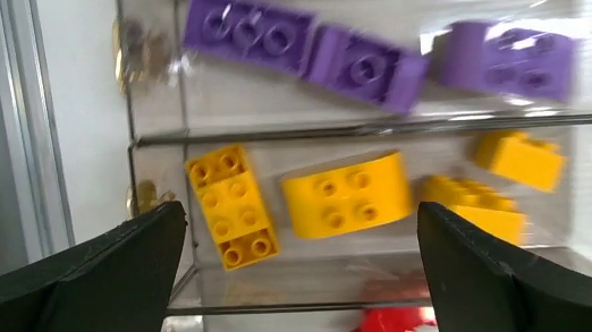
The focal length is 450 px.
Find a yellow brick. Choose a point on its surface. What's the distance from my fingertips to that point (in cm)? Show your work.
Where the fingertips would meet: pixel (297, 211), depth ≈ 14.9 cm
Yellow brick: pixel (532, 162), depth ≈ 22.0 cm
Forward = object depth − fingertip depth = 22.0 − 14.9 = 7.1 cm
Right of the fingertips ≈ 11.4 cm
Down from the fingertips ≈ -1.6 cm
Straight-line distance = √(forward² + right² + down²) = √(7.1² + 11.4² + (-1.6)²) = 13.5 cm
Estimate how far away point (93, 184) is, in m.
0.265
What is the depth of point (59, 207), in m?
0.269
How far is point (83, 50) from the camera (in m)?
0.255
